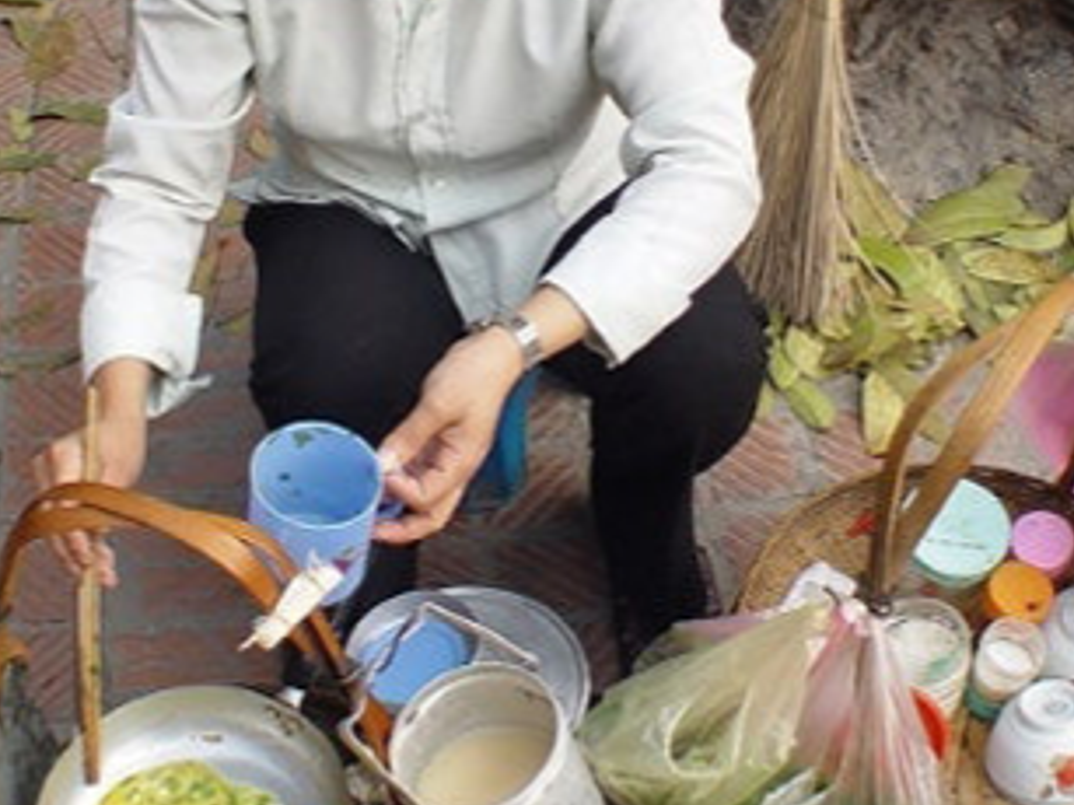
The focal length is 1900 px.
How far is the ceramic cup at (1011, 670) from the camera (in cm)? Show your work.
Opposite edges: (991, 622), (991, 722)
Real size ≈ 11.1 cm
Size in pixels = 722 - 622 = 100 px
Depth = focal length · real size / size in pixels = 1900 · 11.1 / 100 = 210.9 cm
